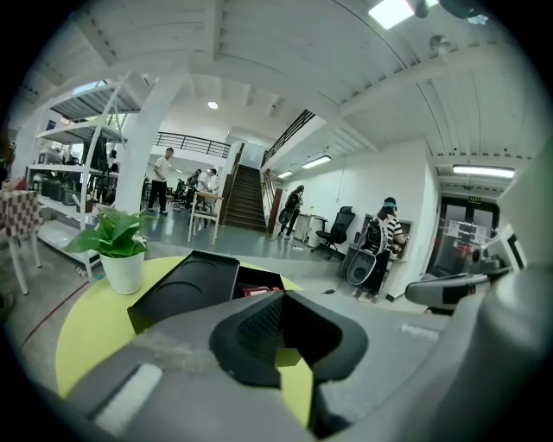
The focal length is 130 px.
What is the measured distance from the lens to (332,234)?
247.1 cm

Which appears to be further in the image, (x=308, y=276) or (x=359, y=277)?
(x=308, y=276)

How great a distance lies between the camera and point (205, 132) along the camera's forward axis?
5130mm

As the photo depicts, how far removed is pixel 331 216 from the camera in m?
2.932

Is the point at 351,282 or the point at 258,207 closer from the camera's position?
the point at 351,282

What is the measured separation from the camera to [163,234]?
1456 millimetres

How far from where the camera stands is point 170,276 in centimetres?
20.1

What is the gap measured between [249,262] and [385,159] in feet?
9.547

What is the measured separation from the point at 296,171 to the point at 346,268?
3.878m

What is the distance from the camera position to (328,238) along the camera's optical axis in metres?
2.377

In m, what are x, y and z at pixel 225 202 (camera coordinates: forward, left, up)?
(2.935, 1.295, 0.522)

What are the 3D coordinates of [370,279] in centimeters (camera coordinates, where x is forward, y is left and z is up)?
(140.2, -115.6, -70.4)

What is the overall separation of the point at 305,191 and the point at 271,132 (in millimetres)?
4303

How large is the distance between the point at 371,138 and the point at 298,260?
8.195ft

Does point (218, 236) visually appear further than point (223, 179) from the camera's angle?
No

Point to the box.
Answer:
(255, 292)

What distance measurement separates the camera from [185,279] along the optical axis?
21.4 centimetres

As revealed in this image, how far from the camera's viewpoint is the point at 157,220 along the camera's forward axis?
190.8cm
